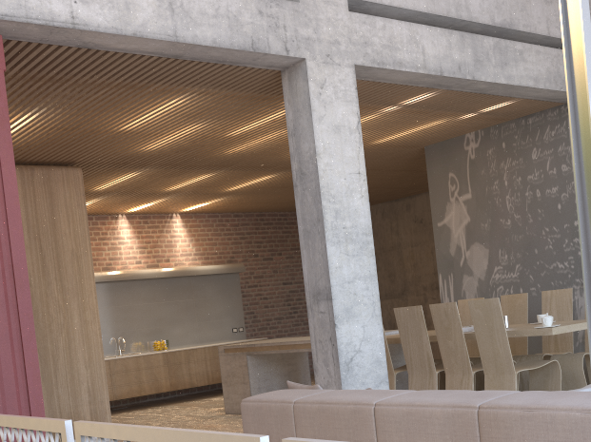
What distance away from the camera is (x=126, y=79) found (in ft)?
22.7

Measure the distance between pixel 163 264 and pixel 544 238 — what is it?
7175mm

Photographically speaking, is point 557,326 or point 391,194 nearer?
point 557,326

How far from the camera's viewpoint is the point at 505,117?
33.3ft

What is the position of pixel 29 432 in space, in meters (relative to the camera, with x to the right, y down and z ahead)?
(-0.85, 0.67, 2.58)

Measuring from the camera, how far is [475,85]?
8.40m

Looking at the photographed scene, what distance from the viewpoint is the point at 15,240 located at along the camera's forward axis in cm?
527

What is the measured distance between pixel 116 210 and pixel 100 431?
12.0m

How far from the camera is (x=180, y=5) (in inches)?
245

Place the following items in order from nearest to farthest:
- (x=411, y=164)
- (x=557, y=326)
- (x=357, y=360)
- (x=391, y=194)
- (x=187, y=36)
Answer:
(x=187, y=36) → (x=357, y=360) → (x=557, y=326) → (x=411, y=164) → (x=391, y=194)

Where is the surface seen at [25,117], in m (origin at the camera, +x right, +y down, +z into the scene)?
(-2.43, -0.92, 7.68)

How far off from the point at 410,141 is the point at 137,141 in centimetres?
362

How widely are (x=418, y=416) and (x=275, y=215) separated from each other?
510 inches

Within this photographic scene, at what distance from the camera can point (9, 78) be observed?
21.6 ft

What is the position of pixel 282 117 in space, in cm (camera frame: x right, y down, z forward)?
(-14, -105, 883)

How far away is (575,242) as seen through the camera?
31.6 ft

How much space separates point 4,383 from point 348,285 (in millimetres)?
2881

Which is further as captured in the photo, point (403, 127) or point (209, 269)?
point (209, 269)

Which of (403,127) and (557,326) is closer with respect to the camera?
(557,326)

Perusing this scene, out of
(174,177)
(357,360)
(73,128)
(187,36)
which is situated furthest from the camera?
(174,177)

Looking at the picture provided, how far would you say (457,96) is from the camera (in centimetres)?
878

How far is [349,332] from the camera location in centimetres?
675

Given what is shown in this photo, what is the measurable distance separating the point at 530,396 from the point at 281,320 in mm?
12936
